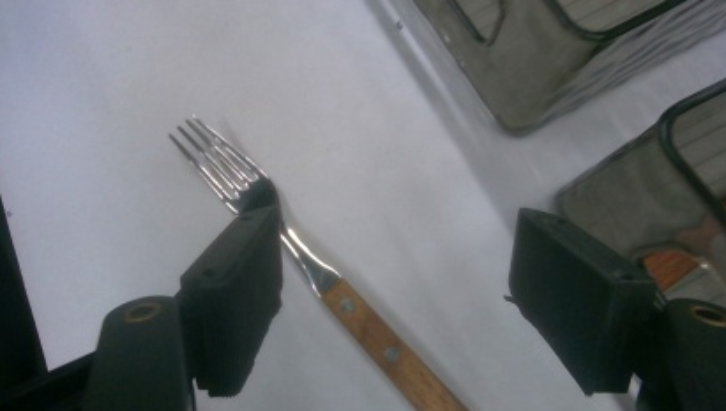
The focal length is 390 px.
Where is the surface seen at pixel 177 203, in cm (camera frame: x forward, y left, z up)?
(19.0, 9.2, 0.1)

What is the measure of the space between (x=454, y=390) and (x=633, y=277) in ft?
0.39

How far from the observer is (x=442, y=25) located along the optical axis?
191 millimetres

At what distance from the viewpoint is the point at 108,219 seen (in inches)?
7.47

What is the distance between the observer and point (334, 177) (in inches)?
7.43

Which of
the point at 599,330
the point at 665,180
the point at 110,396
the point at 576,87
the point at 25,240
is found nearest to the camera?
the point at 110,396

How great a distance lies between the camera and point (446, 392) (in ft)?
0.50

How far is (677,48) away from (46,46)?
32.6 cm

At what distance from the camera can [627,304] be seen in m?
0.07

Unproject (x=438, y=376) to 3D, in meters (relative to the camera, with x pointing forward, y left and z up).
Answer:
(0.165, -0.033, -0.074)

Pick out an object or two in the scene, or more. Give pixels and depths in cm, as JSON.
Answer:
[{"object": "wooden handle", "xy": [377, 341], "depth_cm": 15.8}]

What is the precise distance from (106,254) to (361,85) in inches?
5.98

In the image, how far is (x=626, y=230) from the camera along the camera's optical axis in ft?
0.45

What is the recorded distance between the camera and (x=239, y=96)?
0.20 metres

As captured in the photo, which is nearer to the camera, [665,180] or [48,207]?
[665,180]

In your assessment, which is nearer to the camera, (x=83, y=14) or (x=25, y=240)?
(x=25, y=240)

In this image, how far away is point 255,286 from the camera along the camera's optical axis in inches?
3.09

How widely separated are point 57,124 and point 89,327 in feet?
0.36
